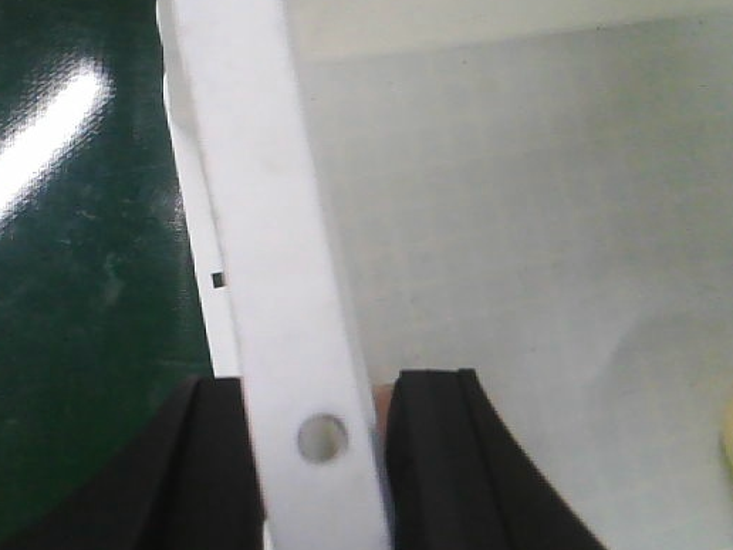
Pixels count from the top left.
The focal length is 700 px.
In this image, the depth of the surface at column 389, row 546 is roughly 8.7 centimetres.
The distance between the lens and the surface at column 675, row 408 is 34.7 centimetres.
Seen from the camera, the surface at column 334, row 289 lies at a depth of 9.2 centimetres.
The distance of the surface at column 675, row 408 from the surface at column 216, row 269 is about 22.5 centimetres.
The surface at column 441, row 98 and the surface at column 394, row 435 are 26.5 centimetres apart.
